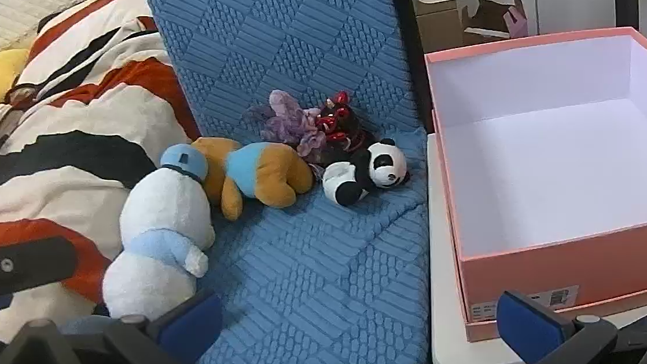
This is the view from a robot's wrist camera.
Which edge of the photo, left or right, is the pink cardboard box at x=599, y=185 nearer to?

right

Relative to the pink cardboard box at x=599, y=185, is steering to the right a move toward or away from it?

toward

